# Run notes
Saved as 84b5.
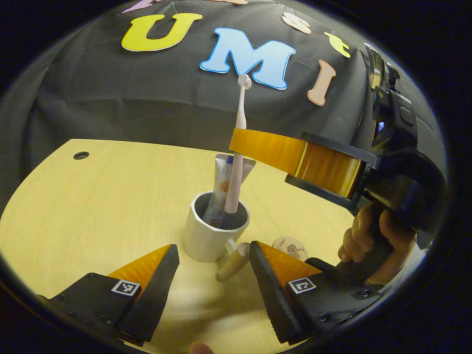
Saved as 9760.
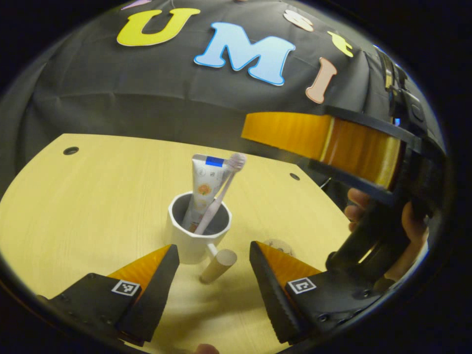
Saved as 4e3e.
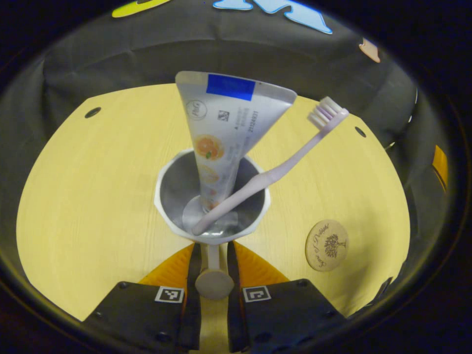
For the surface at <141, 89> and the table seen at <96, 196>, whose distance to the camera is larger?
the surface at <141, 89>

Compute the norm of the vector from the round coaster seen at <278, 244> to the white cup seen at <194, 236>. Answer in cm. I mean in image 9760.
22.9 cm

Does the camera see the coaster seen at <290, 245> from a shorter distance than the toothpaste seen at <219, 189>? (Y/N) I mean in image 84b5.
N

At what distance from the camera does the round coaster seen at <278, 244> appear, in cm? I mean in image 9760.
31.4 cm

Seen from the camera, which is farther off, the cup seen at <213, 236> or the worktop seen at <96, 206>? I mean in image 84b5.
the worktop

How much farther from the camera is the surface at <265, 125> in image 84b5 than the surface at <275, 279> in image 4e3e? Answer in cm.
61.1 cm

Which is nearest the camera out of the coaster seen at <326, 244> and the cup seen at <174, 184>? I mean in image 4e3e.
the cup

